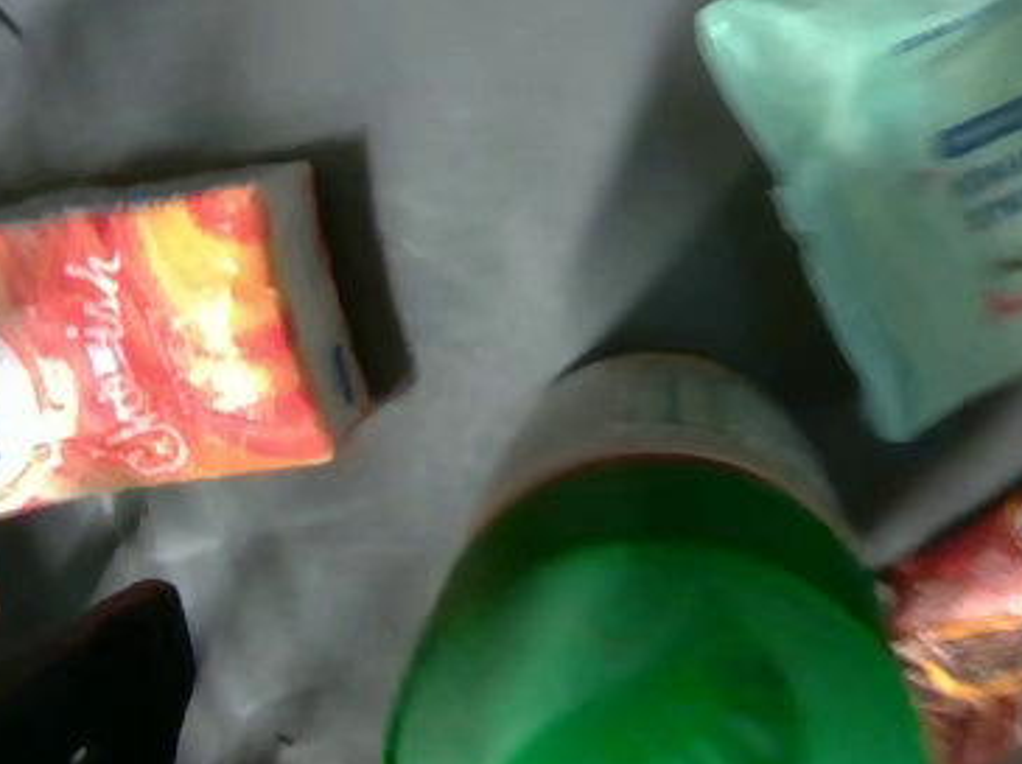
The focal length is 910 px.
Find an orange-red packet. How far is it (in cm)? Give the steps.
Location: (121, 328)
Endpoints: (99, 209), (152, 484)
Size in pixels = √((152 - 99)² + (484 - 209)²) = 280 px
Real size ≈ 5.0 cm
Distance from the camera = focal length · real size / size in pixels = 910 · 5.0 / 280 = 16.2 cm
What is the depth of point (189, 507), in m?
0.196
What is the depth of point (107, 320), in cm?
15.6
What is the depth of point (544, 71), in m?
0.172
